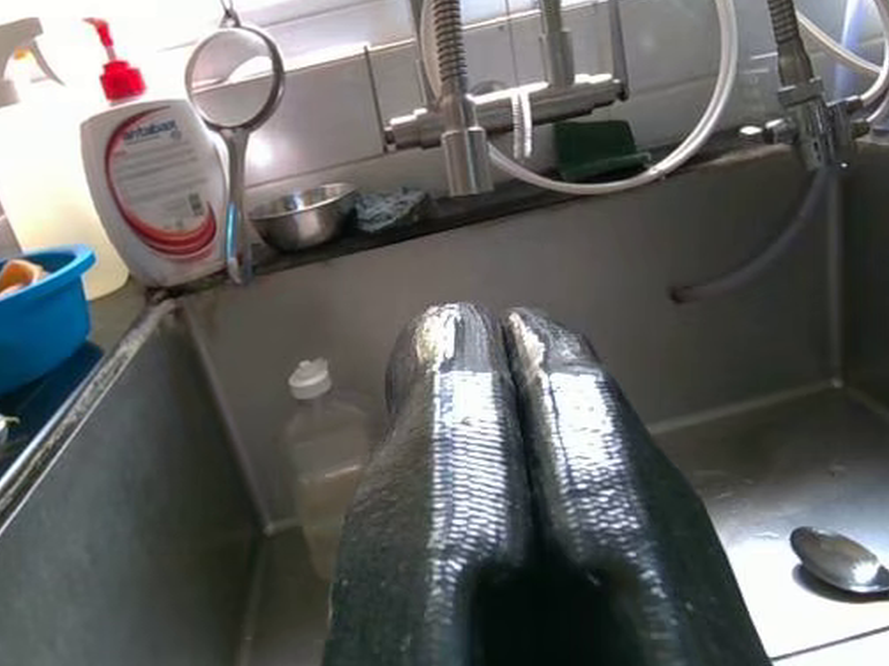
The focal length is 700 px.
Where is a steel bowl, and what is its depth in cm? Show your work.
Location: (303, 219)
Opposite edges: (258, 232), (355, 204)
Span in pixels = √((355 - 258)² + (232 - 204)²) = 101 px
Real span ≈ 7.6 cm
Distance from the camera = focal length · real span / span in pixels = 700 · 7.6 / 101 = 52.7 cm
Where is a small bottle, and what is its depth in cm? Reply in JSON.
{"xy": [329, 431], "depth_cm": 49.7}
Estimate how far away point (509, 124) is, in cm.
52.0
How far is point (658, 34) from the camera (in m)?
0.559
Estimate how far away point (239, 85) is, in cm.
53.5
